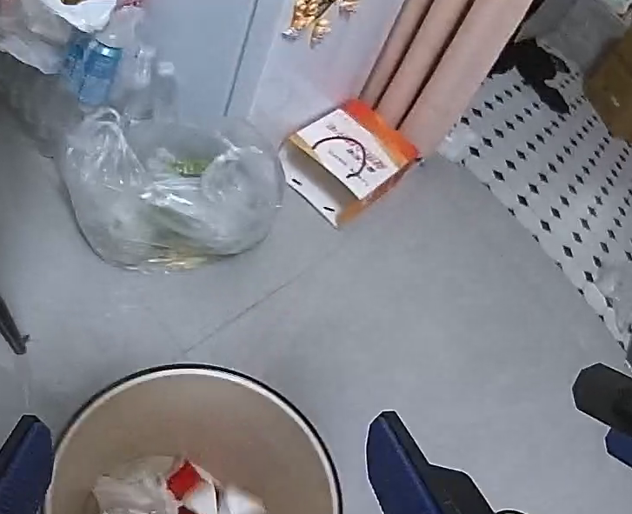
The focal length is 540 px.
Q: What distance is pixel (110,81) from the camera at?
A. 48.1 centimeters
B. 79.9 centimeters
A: B
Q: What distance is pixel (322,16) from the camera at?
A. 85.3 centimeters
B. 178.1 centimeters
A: A
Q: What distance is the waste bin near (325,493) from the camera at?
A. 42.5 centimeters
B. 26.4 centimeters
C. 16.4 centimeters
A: A
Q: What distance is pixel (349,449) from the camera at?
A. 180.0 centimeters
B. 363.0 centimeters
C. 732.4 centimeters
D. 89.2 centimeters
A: D
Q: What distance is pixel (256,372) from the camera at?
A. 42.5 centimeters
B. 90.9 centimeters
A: B
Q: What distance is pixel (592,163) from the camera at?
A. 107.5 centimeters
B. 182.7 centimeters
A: B
